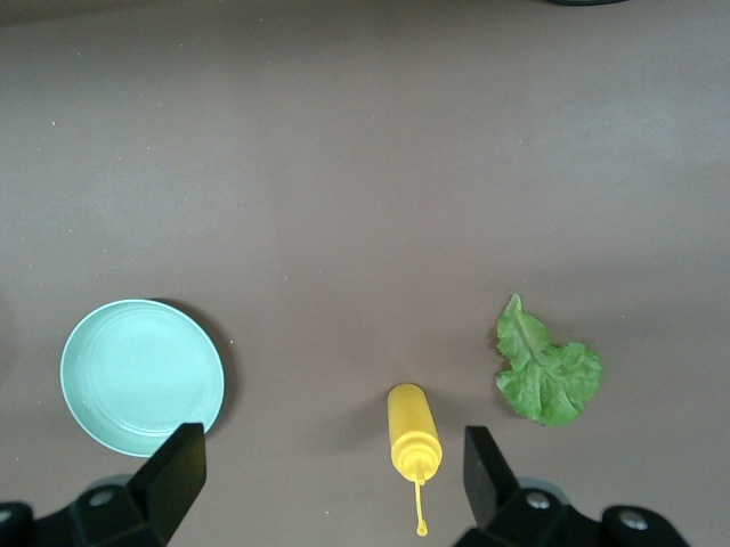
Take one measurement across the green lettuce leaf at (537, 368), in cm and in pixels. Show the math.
True size ≈ 13.6 cm
Opposite edges: (498, 339), (584, 403)
Size in pixels = √((584 − 498)² + (403 − 339)²) = 107 px
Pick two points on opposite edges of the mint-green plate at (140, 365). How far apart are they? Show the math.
True size ≈ 19.5 cm
Opposite edges: (69, 405), (212, 343)
Size in pixels = √((212 − 69)² + (405 − 343)²) = 156 px
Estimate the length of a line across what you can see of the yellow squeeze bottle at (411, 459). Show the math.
True size ≈ 4.7 cm
Opposite edges: (393, 465), (441, 451)
Size in pixels = √((441 − 393)² + (465 − 451)²) = 50 px
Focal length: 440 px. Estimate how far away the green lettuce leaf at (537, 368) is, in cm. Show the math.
Depth = focal length × true size ÷ size in pixels = 440 × 13.6 ÷ 107 = 55.9 cm
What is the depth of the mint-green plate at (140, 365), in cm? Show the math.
Depth = focal length × true size ÷ size in pixels = 440 × 19.5 ÷ 156 = 55.0 cm
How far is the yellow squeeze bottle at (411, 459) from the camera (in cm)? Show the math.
Depth = focal length × true size ÷ size in pixels = 440 × 4.7 ÷ 50 = 41.4 cm
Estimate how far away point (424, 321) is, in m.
0.54
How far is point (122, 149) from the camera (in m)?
0.52
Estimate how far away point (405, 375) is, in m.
0.55
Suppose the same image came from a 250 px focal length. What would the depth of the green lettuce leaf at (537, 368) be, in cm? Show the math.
Depth = focal length × true size ÷ size in pixels = 250 × 13.6 ÷ 107 = 31.8 cm
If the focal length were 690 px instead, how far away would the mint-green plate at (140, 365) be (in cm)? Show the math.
Depth = focal length × true size ÷ size in pixels = 690 × 19.5 ÷ 156 = 86.2 cm
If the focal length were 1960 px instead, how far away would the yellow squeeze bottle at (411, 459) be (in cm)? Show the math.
Depth = focal length × true size ÷ size in pixels = 1960 × 4.7 ÷ 50 = 184.2 cm
